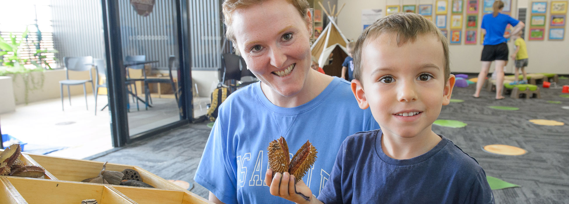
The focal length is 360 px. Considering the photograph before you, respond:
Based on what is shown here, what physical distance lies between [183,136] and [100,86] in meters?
2.41

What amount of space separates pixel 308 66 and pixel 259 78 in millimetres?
159

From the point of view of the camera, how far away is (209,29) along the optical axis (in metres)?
5.36

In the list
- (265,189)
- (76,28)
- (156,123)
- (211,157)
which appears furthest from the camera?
(76,28)

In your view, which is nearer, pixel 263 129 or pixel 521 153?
pixel 263 129

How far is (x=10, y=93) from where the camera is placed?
6.10 meters

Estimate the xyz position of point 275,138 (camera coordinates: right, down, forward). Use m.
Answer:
(-0.03, 0.11, 1.12)

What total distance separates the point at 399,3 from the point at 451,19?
5.47 ft

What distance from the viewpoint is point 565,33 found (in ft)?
34.0

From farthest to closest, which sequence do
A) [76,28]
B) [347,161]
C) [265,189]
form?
1. [76,28]
2. [265,189]
3. [347,161]

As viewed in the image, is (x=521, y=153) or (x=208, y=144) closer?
(x=208, y=144)

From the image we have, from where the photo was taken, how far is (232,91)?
5449mm

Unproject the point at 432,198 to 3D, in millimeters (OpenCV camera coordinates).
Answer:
(326, 214, 785)

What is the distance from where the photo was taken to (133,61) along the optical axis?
4.02m

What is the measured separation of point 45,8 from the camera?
8219 mm

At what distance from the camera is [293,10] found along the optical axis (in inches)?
41.0

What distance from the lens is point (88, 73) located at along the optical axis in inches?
350

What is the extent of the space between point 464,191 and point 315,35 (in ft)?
27.6

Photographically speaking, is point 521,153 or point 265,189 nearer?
point 265,189

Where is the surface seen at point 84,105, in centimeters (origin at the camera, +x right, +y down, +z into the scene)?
(-385, 7, 684)

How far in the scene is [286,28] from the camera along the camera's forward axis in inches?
39.6

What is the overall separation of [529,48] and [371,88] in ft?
40.8

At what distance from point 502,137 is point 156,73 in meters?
4.15
